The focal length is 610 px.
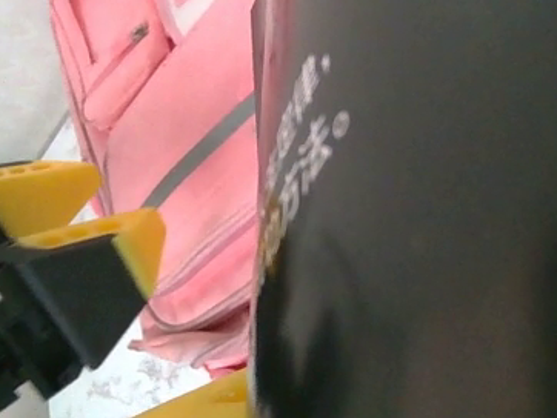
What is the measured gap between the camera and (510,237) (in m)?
0.045

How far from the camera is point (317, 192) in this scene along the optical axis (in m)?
0.060

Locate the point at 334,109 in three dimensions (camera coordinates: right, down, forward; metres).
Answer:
(0.006, -0.010, 0.059)

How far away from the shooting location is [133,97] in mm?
462

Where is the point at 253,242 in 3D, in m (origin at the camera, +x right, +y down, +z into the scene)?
(-0.013, 0.018, 0.341)

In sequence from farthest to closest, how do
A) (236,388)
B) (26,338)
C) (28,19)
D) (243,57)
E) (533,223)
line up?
(28,19), (243,57), (26,338), (236,388), (533,223)

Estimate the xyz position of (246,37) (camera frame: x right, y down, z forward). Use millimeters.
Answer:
(-18, -99, 346)

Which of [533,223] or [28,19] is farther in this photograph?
[28,19]

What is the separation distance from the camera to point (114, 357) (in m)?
0.645

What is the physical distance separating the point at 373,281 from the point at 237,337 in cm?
29.3

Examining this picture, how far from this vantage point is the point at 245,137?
336 mm

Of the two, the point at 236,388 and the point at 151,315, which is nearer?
the point at 236,388

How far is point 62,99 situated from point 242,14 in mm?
492

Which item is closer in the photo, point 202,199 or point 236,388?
point 236,388

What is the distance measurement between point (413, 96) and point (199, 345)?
325 millimetres

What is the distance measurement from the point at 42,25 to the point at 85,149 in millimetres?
218

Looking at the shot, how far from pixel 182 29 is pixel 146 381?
0.333 meters

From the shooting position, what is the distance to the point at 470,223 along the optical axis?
47 millimetres

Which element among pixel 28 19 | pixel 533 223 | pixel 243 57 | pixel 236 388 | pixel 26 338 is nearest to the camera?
pixel 533 223

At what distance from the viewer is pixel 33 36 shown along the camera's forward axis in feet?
2.140

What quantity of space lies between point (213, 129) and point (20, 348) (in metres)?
0.155

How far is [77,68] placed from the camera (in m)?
0.525

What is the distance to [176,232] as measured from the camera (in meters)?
0.385
